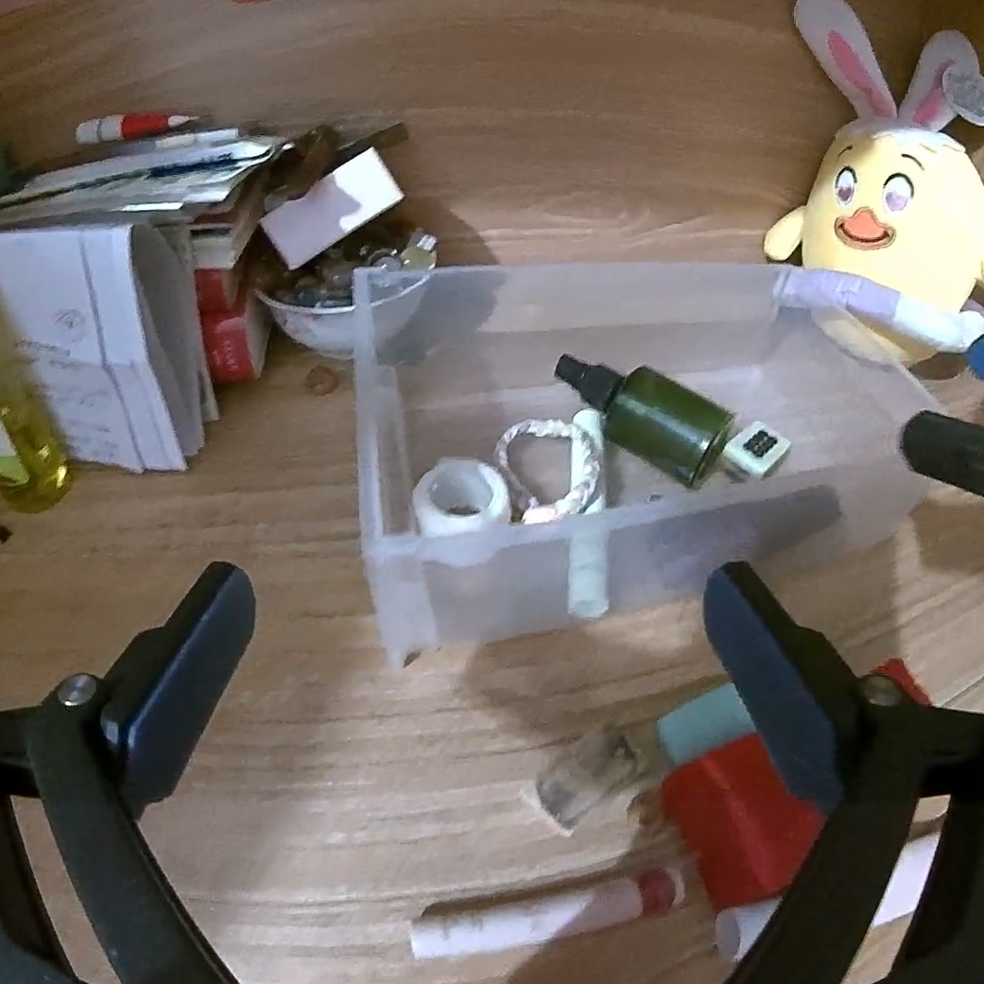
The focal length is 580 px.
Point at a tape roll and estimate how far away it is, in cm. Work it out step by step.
Position in the image: (457, 496)
Edges: (412, 502), (506, 487)
Size in the image = √((506 - 412)² + (502 - 487)²) = 95 px
Physical size ≈ 3.8 cm
Distance = focal length × physical size / size in the image = 580 × 3.8 / 95 = 23.2 cm
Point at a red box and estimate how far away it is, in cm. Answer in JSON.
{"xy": [741, 817], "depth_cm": 12.5}
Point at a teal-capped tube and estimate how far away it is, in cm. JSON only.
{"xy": [630, 752], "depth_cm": 16.6}
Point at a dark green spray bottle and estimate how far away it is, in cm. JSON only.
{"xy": [656, 412], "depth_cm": 25.8}
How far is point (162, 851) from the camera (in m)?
0.133
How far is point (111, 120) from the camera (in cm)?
27.7
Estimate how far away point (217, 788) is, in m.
0.156
